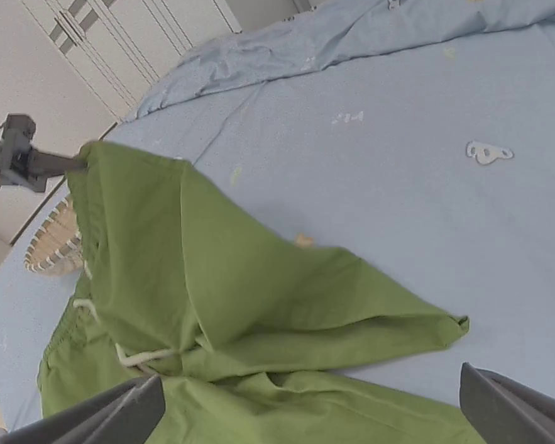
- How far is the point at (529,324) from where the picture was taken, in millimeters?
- The camera is 191 millimeters from the point at (529,324).
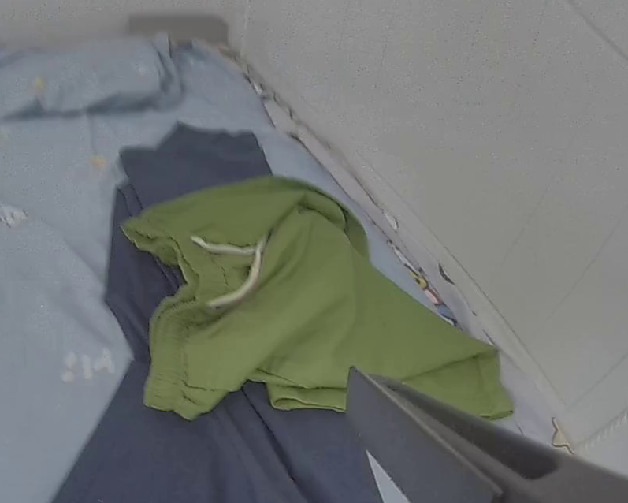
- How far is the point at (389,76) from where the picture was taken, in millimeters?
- The camera is 619 millimeters from the point at (389,76).
